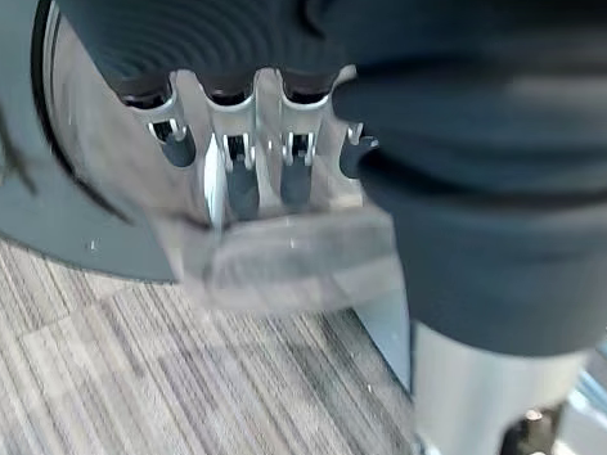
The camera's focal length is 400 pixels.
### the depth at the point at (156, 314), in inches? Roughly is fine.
Approximately 23 inches.

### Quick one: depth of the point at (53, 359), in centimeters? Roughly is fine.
51 centimeters, roughly.

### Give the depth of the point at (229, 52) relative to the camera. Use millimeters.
Close to 71 millimeters.

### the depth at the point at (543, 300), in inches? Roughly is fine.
2 inches from the camera.

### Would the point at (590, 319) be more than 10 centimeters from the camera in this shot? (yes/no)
No.

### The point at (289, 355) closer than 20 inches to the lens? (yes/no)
No.

